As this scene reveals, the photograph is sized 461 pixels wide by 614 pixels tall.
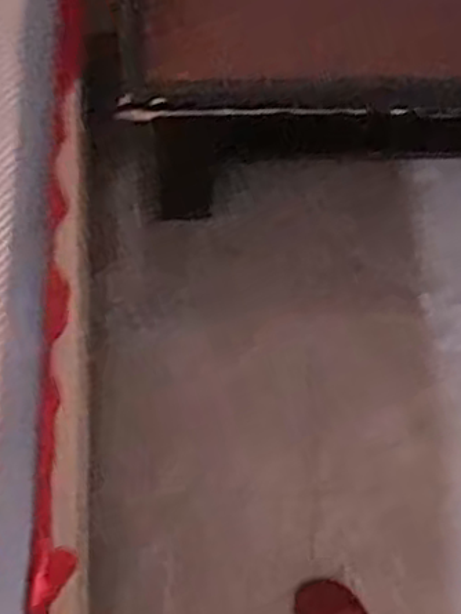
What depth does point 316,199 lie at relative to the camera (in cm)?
146.4

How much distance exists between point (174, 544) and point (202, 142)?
62.4 centimetres

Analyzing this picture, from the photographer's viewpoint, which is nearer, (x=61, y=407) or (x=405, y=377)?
(x=61, y=407)

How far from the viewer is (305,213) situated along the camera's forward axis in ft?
4.77

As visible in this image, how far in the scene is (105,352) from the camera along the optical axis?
1284 mm

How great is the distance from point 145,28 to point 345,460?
72.2 centimetres

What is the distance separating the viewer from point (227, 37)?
136.7 centimetres

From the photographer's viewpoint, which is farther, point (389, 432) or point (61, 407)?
point (389, 432)

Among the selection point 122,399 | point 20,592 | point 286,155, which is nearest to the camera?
point 20,592

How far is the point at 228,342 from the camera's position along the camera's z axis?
1.39 metres

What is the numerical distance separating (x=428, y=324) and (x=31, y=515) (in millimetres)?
809

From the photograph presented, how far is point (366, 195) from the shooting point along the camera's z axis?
4.839ft

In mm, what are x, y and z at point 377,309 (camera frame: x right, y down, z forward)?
(245, 5, 1446)

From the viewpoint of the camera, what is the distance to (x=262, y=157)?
144.1cm

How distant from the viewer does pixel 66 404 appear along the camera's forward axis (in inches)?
40.76

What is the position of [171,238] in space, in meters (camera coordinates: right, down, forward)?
(-0.092, -0.108, 1.386)

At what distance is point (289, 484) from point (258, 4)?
0.76m

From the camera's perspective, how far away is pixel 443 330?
1438mm

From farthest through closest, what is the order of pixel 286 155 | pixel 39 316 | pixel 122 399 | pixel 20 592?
pixel 286 155 > pixel 122 399 > pixel 39 316 > pixel 20 592

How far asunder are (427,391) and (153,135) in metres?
0.60

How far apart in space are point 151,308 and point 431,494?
0.54 m

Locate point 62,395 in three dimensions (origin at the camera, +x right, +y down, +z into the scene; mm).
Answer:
(-195, 103, 1026)
